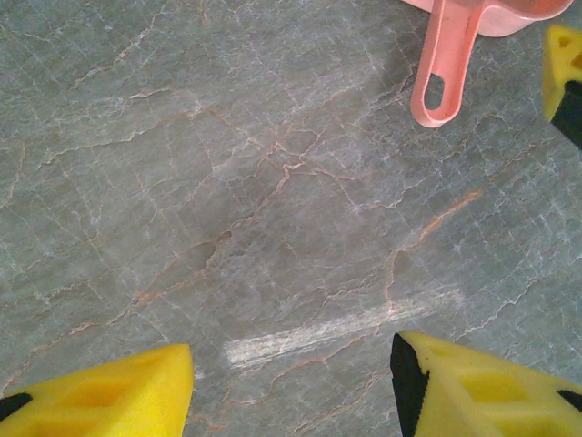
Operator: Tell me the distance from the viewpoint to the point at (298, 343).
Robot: about 9.6 inches
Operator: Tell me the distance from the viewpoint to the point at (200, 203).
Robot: about 8.9 inches
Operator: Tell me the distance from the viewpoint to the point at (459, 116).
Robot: about 9.5 inches
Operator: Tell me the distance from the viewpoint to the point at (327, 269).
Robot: about 9.5 inches
